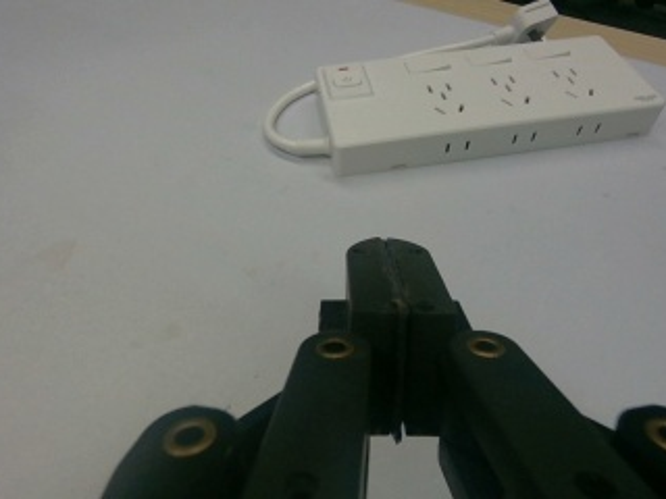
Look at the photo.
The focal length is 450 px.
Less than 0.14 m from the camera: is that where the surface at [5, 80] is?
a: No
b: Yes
a

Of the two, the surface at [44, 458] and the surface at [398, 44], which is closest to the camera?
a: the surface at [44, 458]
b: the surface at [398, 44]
a

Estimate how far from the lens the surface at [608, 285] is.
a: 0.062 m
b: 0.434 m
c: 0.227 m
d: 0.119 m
c

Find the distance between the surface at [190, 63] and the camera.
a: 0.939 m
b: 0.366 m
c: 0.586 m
b

